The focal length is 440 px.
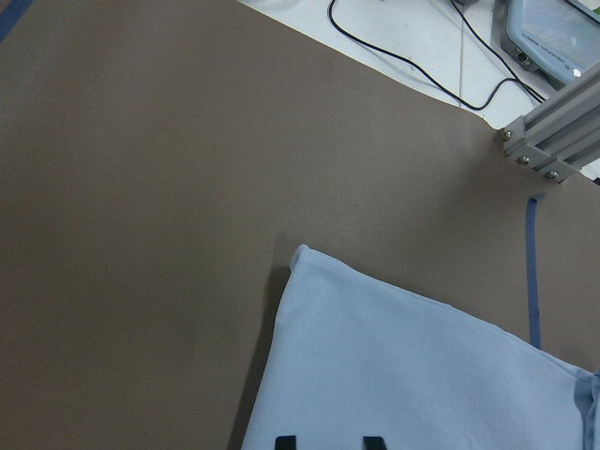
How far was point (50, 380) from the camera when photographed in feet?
0.643

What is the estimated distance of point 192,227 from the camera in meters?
0.249

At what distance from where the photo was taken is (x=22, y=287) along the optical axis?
0.206 meters

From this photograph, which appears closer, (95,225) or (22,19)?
(95,225)

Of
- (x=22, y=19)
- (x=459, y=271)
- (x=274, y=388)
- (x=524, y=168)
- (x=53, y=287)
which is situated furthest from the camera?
(x=524, y=168)

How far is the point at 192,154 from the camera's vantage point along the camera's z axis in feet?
0.877

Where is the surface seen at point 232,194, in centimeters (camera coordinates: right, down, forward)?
(-4.2, -2.0, 26.7)

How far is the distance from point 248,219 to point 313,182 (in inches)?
2.21

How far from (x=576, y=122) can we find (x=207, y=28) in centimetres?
28.4

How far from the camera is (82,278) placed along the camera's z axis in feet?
0.712

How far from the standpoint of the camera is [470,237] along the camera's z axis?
0.331 meters

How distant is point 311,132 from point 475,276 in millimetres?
158

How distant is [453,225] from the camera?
1.079 feet

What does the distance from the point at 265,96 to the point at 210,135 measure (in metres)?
0.056

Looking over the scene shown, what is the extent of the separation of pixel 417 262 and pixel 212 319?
148mm

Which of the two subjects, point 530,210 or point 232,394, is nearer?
point 232,394

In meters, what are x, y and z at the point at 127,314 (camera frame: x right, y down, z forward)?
(-0.087, 0.044, 0.219)

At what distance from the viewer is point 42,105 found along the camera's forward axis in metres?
0.242

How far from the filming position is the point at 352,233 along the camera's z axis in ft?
0.954

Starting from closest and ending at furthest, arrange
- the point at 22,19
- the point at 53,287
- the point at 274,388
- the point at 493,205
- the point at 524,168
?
the point at 53,287, the point at 274,388, the point at 22,19, the point at 493,205, the point at 524,168

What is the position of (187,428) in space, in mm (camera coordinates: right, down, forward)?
(-55, 97, 209)

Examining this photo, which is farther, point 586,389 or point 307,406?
point 586,389

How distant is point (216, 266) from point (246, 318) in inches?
1.32
